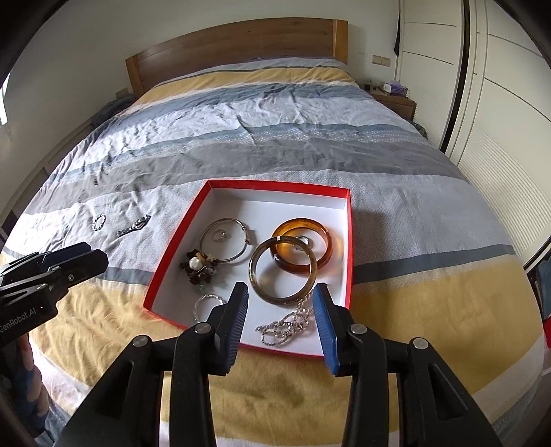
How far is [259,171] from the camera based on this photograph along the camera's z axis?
1.171 ft

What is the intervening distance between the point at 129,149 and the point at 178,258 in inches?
23.12

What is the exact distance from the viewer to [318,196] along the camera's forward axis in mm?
282

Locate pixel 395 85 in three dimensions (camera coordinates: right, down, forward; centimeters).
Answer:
(91.0, -118.3, 118.9)

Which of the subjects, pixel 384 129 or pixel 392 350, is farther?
pixel 384 129

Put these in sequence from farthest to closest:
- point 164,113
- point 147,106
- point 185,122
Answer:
point 147,106 → point 164,113 → point 185,122

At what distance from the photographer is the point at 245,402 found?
151 millimetres

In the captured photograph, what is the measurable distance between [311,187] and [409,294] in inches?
7.19

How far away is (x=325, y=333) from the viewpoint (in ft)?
0.271

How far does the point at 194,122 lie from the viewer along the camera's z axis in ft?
2.005

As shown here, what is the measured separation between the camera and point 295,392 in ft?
0.502

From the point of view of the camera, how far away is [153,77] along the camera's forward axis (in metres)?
1.189

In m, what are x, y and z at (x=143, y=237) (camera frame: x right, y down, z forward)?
(-0.217, 0.005, 0.287)

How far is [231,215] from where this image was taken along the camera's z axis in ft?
0.976

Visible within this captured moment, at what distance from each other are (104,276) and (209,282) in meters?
0.191

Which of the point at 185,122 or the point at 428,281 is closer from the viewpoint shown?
the point at 428,281

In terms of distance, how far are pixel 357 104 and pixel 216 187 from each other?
2.224ft

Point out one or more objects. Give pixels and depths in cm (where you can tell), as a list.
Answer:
- twisted silver bracelet [99, 222]
- silver watch [134, 225]: 30.6 cm
- silver chain [286, 325]
- amber bangle [320, 230]
- red box [347, 240]
- thin silver bangle [210, 230]
